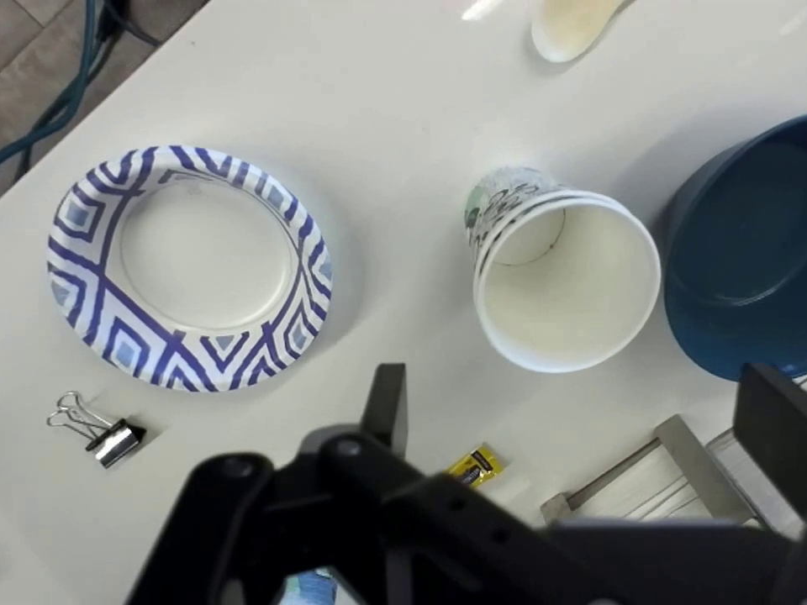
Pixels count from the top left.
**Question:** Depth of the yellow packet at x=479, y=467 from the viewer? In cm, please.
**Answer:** It's roughly 48.5 centimetres from the lens.

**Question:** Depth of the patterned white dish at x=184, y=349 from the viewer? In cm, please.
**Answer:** It's roughly 38.5 centimetres from the lens.

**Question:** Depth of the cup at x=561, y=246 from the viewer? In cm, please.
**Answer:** It's roughly 40.3 centimetres from the lens.

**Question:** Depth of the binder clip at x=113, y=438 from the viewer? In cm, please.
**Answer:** It's roughly 40.9 centimetres from the lens.

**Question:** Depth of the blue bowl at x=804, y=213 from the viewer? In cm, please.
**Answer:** It's roughly 43.4 centimetres from the lens.

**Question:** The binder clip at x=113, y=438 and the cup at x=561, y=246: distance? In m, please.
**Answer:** 0.322 metres

